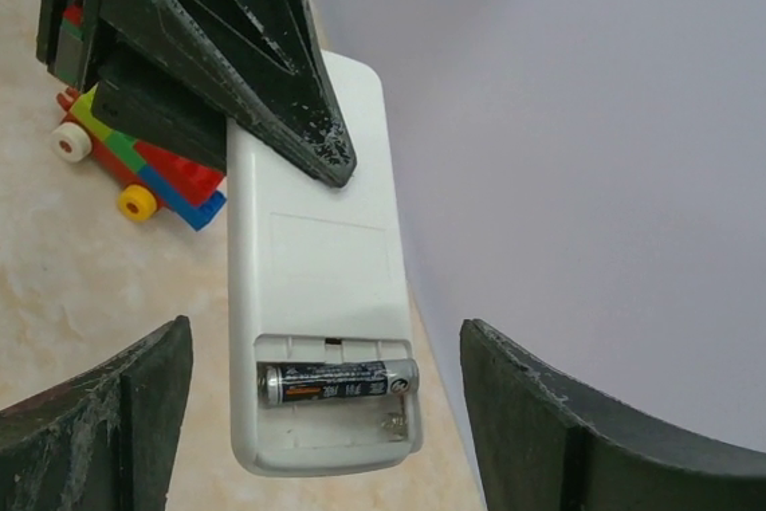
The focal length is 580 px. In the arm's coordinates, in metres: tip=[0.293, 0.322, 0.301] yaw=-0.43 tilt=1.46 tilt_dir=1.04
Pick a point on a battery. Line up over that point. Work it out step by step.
Battery: at (291, 382)
Where the gripper would land: (307, 343)
Gap right in the image ≈ -0.002 m
Gap up in the image ≈ -0.011 m
Image right, in the arm's axes = (cos(yaw), sin(yaw)) = (cos(-0.43), sin(-0.43)) = (0.909, -0.417)
Image up, in the arm's axes = (-sin(yaw), cos(yaw)) = (0.417, 0.909)
Move = gap right × image right + gap up × image up = -0.002 × (0.909, -0.417) + (-0.011) × (0.417, 0.909) = (-0.006, -0.009) m
Goal = tip + move = (0.293, 0.322) + (-0.006, -0.009) = (0.287, 0.313) m
Length of the move = √((-0.006)² + (-0.009)²) = 0.011 m
Lined up to begin with (within 0.02 m)? 0.011 < 0.02, so yes
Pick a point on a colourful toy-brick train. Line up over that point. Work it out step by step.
Colourful toy-brick train: at (164, 181)
Where the gripper would land: (307, 343)
Gap right in the image ≈ 0.051 m (measured parallel to the ground, though from here the point appears left of the landing spot)
Gap up in the image ≈ 0.215 m
Image right, in the arm's axes = (cos(yaw), sin(yaw)) = (cos(-0.43), sin(-0.43)) = (0.909, -0.417)
Image up, in the arm's axes = (-sin(yaw), cos(yaw)) = (0.417, 0.909)
Move = gap right × image right + gap up × image up = 0.051 × (0.909, -0.417) + 0.215 × (0.417, 0.909) = (0.136, 0.174) m
Goal = tip + move = (0.293, 0.322) + (0.136, 0.174) = (0.429, 0.496) m
Length of the move = √(0.136² + 0.174²) = 0.221 m
Lined up to begin with (within 0.02 m)? 0.221 ≥ 0.02, so no
